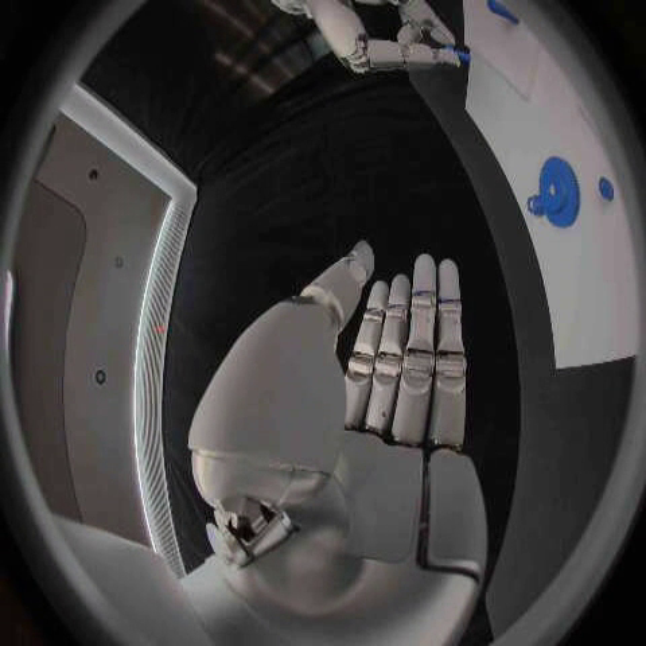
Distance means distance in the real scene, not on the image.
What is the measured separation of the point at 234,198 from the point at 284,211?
0.508 m

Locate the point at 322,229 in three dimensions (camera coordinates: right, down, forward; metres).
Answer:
(-0.011, -0.318, 0.732)

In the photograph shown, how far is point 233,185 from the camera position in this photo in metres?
1.073

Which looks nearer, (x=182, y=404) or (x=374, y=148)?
(x=374, y=148)

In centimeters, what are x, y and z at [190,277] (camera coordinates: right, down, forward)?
(-97.0, -26.1, 108.7)

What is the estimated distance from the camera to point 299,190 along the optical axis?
2.686ft

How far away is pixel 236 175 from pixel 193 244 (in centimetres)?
54.2

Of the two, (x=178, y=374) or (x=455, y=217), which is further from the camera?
(x=178, y=374)

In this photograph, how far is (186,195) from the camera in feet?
4.055

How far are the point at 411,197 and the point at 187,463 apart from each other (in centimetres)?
167.8

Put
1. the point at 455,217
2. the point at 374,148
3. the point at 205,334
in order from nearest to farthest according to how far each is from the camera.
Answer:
the point at 455,217 < the point at 374,148 < the point at 205,334

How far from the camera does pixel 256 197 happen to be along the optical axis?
93.6 centimetres

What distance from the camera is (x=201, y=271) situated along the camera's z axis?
1038 millimetres

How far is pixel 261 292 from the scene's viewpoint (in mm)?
792

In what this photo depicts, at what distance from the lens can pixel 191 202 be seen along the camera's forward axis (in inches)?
50.70

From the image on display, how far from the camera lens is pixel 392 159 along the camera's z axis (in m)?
0.663

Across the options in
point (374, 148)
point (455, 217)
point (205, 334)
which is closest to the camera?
point (455, 217)

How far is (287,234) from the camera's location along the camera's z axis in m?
0.794

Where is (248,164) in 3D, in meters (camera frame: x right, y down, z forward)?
(-0.548, -0.908, 1.049)

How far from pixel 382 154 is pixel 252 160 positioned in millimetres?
913

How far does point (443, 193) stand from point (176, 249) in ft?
6.102

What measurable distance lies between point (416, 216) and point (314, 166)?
0.565 metres

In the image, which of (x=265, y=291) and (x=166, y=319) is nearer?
(x=265, y=291)
